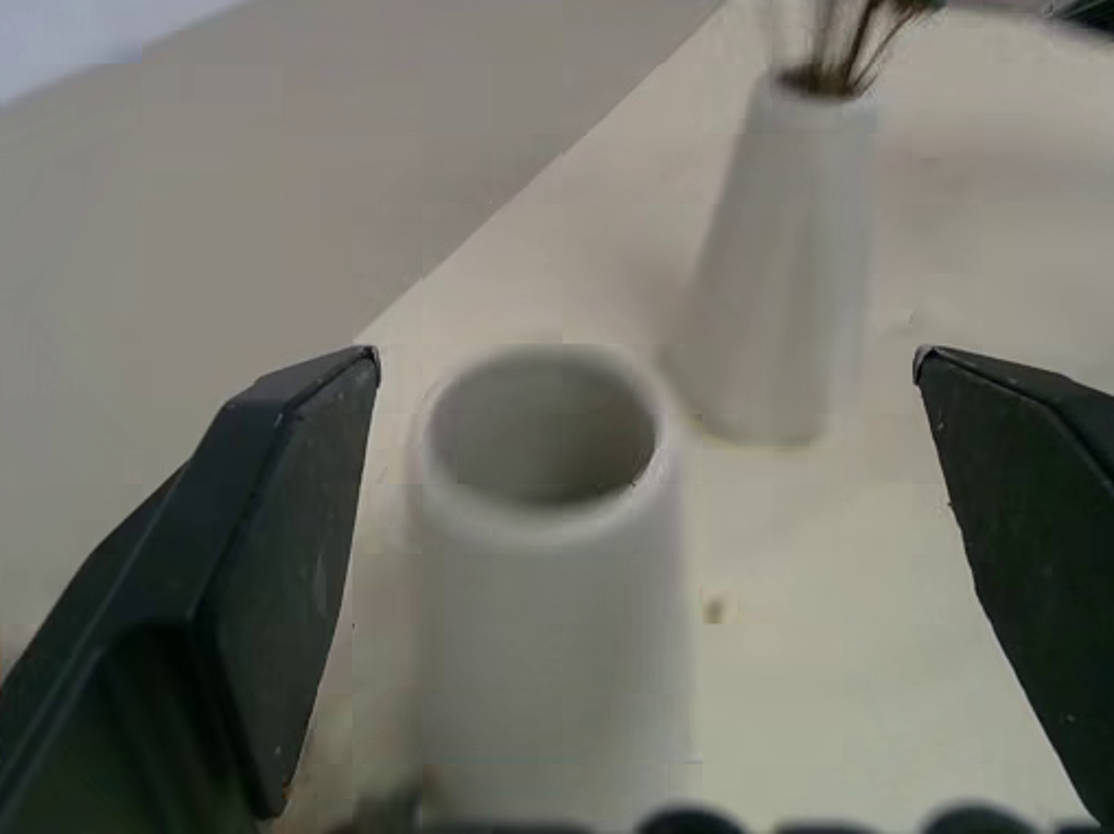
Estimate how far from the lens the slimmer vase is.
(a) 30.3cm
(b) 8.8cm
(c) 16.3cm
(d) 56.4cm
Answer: (a)
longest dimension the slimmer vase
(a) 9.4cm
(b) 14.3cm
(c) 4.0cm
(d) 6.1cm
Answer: (b)
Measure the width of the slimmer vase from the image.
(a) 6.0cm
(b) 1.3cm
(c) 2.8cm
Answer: (a)
